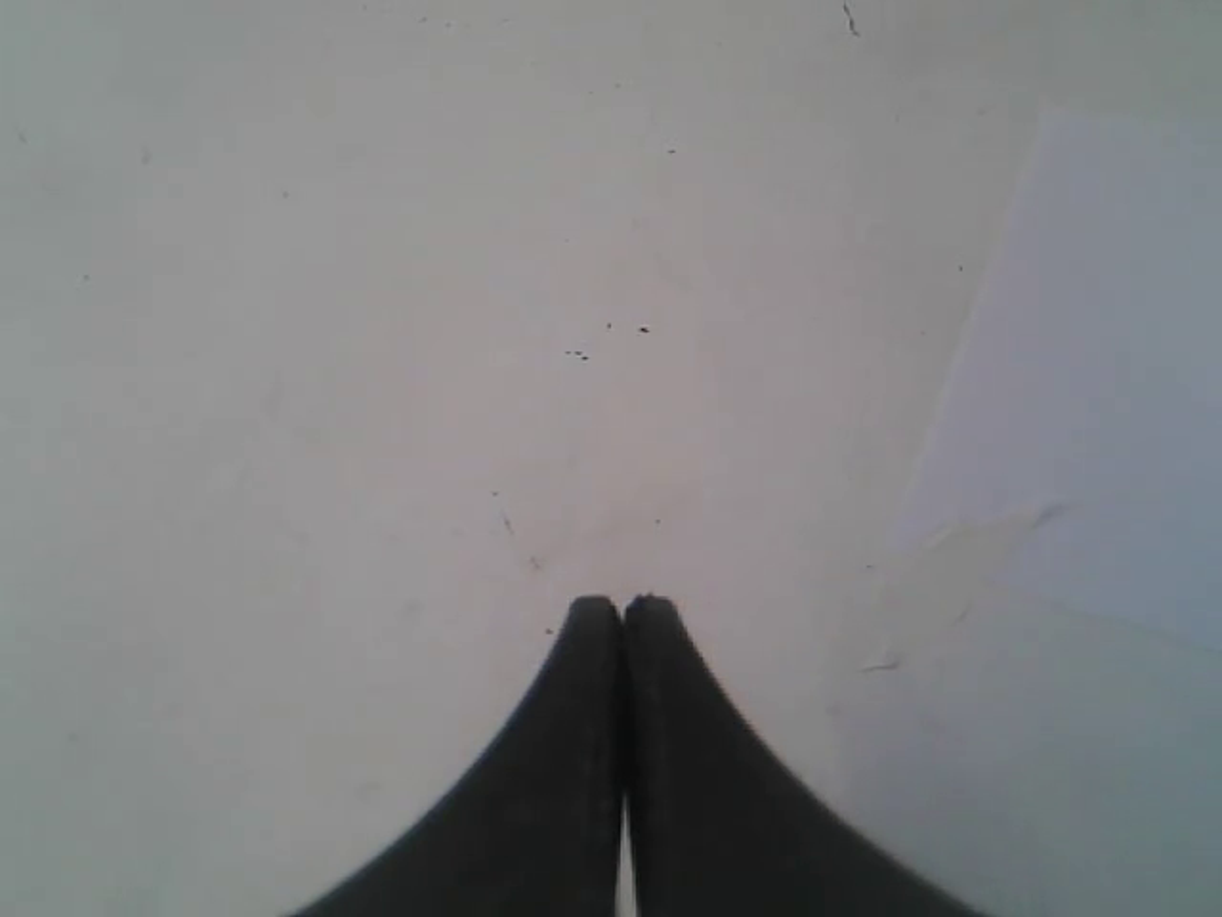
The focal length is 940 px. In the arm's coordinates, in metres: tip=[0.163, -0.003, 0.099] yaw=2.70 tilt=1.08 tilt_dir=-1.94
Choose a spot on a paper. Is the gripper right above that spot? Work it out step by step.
Paper: at (1100, 421)
Where the gripper would land: (677, 905)
Gap right in the picture ≈ 0.126 m
Gap up in the picture ≈ 0.122 m
Picture right, in the arm's axes = (cos(yaw), sin(yaw)) = (cos(2.70), sin(2.70)) = (-0.904, 0.427)
Picture up, in the arm's axes = (-sin(yaw), cos(yaw)) = (-0.427, -0.904)
Move = gap right × picture right + gap up × picture up = 0.126 × (-0.904, 0.427) + 0.122 × (-0.427, -0.904) = (-0.166, -0.056) m
New position = tip + move = (0.163, -0.003) + (-0.166, -0.056) = (-0.003, -0.059) m
Length of the move = √((-0.166)² + (-0.056)²) = 0.175 m
Lined up (within 0.02 m)? 0.175 ≥ 0.02, so no
